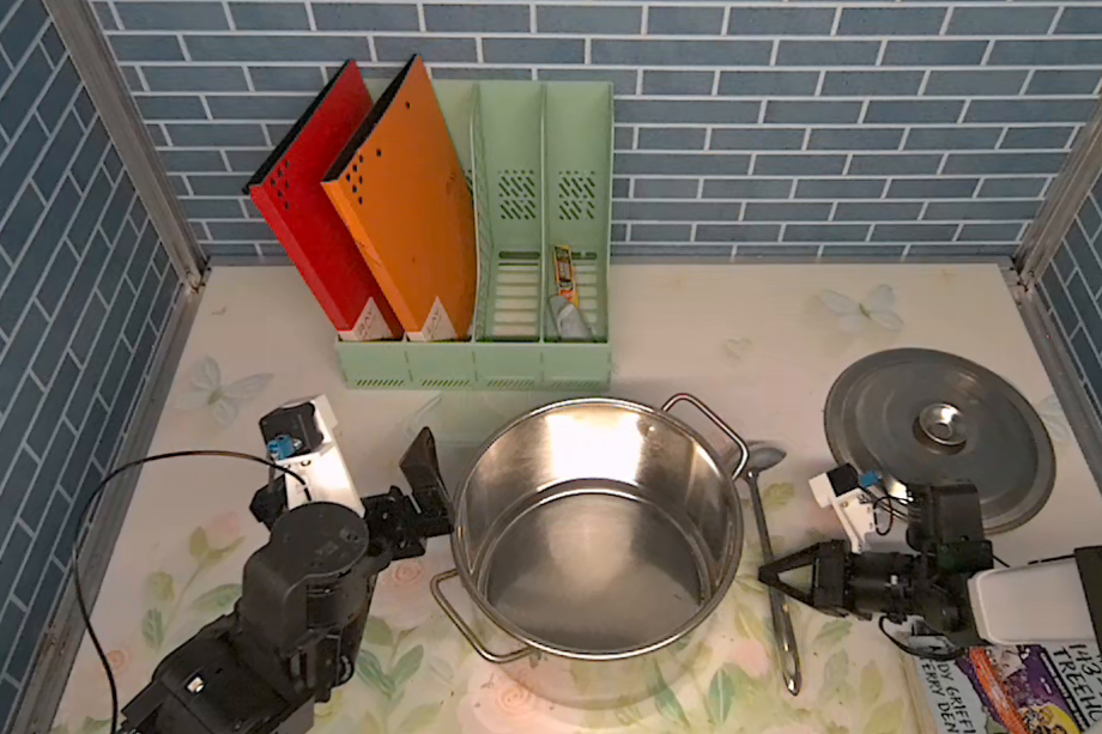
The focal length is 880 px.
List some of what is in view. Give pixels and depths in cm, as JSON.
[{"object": "green file organizer", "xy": [543, 162], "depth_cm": 112.5}, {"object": "orange folder", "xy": [403, 190], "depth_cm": 90.9}, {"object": "red folder", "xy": [290, 183], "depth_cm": 90.6}, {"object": "small item in organizer", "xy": [571, 319], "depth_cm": 114.7}]
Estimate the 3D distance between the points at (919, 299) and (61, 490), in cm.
108.4
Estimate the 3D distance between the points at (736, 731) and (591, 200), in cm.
67.2
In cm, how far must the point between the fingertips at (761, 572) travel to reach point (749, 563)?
3.0
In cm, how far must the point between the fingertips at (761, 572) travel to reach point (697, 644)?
10.9
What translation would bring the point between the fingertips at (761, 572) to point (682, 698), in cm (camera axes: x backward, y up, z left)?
6.1, -10.5, 8.9
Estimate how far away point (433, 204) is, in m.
1.070
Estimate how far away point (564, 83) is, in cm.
104.5
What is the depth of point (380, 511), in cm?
62.6
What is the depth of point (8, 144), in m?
0.870
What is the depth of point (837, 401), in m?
1.083
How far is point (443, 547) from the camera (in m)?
0.781
